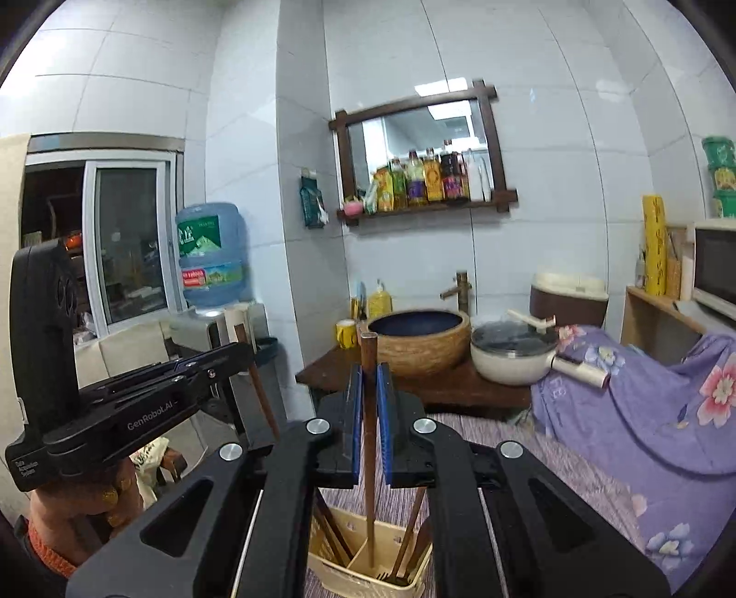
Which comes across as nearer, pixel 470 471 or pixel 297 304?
pixel 470 471

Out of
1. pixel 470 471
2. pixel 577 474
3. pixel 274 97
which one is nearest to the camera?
pixel 470 471

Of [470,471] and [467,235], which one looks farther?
[467,235]

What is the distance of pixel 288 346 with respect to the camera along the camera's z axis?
1.06 metres

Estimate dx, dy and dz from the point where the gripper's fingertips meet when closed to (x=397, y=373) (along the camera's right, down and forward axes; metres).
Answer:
(0.093, 0.204, 0.737)

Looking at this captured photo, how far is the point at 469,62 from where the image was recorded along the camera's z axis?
2.854ft

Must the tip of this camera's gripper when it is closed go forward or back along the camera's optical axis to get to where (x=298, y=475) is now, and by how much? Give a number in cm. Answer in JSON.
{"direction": "back", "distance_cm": 7.2}

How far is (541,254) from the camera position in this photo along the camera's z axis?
96.1 cm

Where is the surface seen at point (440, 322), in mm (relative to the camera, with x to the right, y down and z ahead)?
(277, 99, 1056)

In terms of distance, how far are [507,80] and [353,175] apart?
849 mm

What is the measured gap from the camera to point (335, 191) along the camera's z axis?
4.104 feet

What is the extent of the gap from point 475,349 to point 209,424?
3.581ft

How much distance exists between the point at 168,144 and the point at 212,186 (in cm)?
32.1

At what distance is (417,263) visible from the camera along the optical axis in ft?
3.91

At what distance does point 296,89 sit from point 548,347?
53.02 inches

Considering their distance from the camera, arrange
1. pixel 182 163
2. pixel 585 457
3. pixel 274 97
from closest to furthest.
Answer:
1. pixel 585 457
2. pixel 274 97
3. pixel 182 163

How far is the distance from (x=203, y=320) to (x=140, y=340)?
354mm

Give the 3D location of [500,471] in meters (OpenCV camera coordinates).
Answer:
(0.035, 0.046, 0.059)

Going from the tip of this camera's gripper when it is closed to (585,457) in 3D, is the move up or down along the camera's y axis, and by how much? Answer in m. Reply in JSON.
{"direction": "down", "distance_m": 0.341}

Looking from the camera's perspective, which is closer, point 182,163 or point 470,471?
point 470,471

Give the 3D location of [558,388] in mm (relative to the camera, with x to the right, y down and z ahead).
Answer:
(519, 248, 614)

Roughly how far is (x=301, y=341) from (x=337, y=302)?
0.28 meters

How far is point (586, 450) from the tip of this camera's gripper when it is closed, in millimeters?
699

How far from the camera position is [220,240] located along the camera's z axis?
903mm

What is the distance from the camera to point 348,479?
64 mm

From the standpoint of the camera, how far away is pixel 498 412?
0.70 meters

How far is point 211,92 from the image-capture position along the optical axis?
3.338ft
